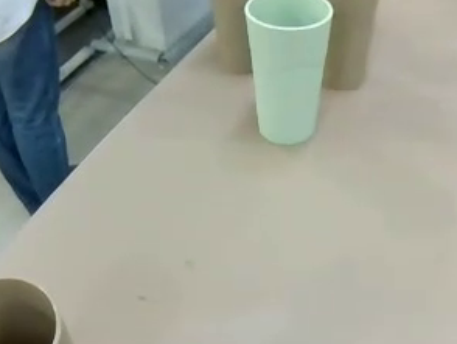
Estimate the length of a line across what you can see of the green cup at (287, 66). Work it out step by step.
Actual size ≈ 7.5 cm
Edge pixels: (252, 66), (324, 66)
Size in pixels = 324 - 252 = 72 px
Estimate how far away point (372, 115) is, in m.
0.654
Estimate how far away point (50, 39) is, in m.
1.268
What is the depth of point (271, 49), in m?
0.529
